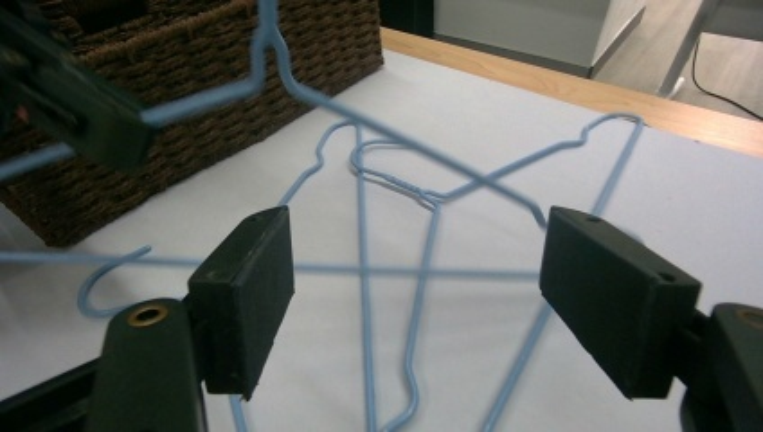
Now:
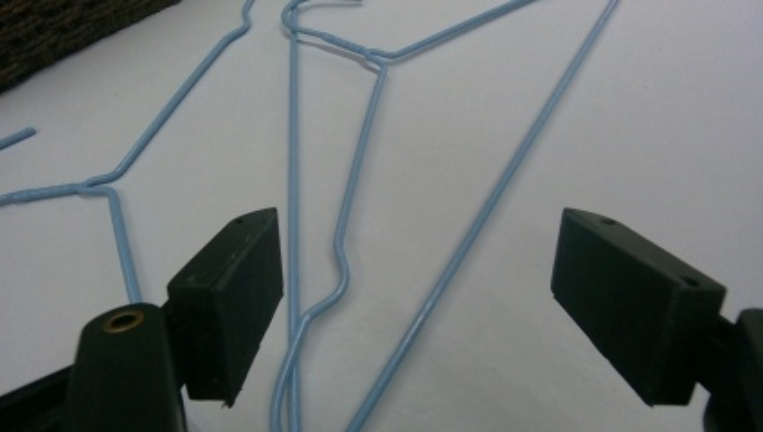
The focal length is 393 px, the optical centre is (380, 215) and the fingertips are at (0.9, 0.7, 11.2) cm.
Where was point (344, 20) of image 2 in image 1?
[401, 163]
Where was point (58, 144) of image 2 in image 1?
[167, 260]
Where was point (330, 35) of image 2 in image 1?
[389, 175]
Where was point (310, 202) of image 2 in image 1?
[381, 325]
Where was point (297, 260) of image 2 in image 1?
[372, 377]
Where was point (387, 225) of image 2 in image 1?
[447, 350]
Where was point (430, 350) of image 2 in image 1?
out of view
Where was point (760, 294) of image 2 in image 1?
out of view
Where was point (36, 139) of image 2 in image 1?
[150, 255]
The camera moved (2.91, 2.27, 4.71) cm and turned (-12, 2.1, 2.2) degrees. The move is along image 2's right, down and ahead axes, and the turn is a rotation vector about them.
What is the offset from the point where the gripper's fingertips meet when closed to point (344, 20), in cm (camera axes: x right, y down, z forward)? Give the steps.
Same point in image 1: (401, 163)
Lens distortion: small
Without the rotation = (401, 163) rotated by (12, -2.1, -2.2) degrees = (383, 75)
Parallax in y = 75 - 20 = 55 px
Pixels from centre = 75 - 215 = -140 px
Depth = (focal length · move down - pixels from centre · move ahead) / parallax = (393 · 2.27 - (-140) · 4.71) / 55 = (892.11 - (-659.4)) / 55 = 1551.51 / 55 = 28.2 cm
Right of the camera = (x - centre x) · depth / focal length = (344 - 380) · 28.2 / 393 = -2.6 cm
Down from the camera = (y - centre y) · depth / focal length = (20 - 215) · 28.2 / 393 = -14.0 cm
From the fingertips = (right, down, depth) - fingertips = (-2.6, -14.0, 28.2) - (0.9, 0.7, 11.2) = (-3.5, -14.7, 17.0) cm
Between the fingers? no
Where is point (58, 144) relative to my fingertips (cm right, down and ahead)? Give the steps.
Same point in image 1: (167, 260)
Lens distortion: small
Without the rotation = (167, 260) rotated by (12, -2.1, -2.2) degrees = (149, 186)
Parallax in x = 149 - 58 = 91 px
Pixels from centre = 149 - 380 = -231 px
Depth = (focal length · move right - pixels from centre · move ahead) / parallax = (393 · 2.91 - (-231) · 4.71) / 91 = (1143.63 - (-1088.01)) / 91 = 2231.64 / 91 = 24.5 cm
Right of the camera ≈ -20.3 cm
Down from the camera ≈ -4.5 cm
From the fingertips = (right, down, depth) - fingertips = (-20.3, -4.5, 24.5) - (0.9, 0.7, 11.2) = (-21.2, -5.2, 13.3) cm
Between the fingers? no
